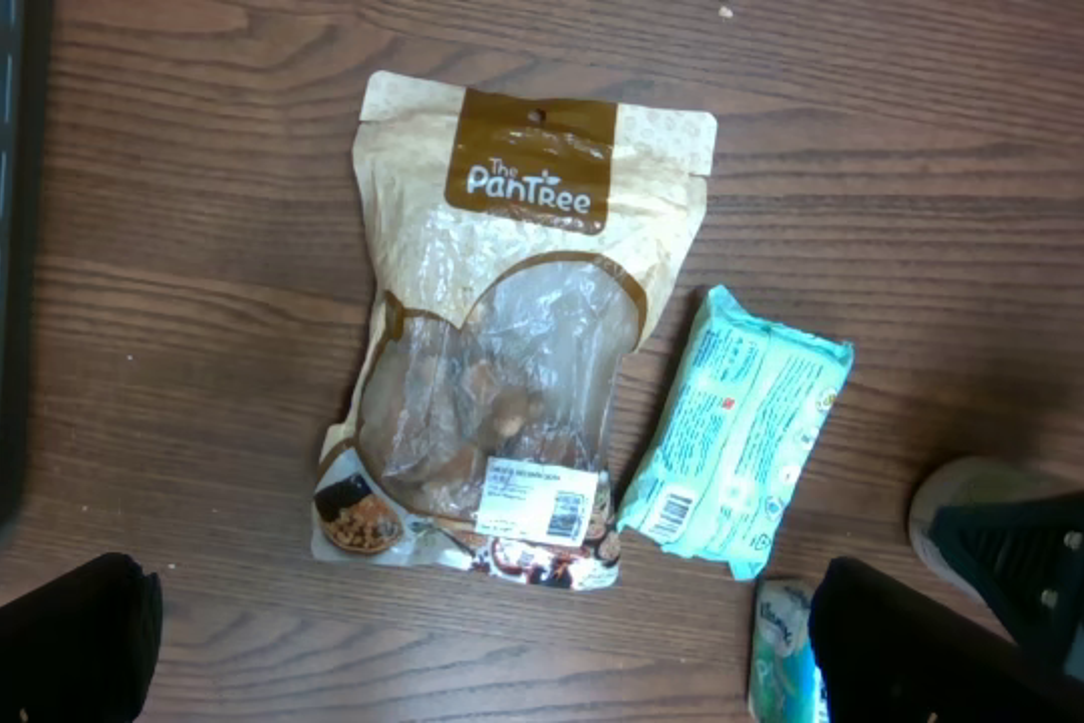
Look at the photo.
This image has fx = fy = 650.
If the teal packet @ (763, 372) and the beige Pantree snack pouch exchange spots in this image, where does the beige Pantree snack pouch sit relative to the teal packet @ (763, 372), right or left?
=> right
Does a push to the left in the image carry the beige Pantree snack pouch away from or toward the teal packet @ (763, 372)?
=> away from
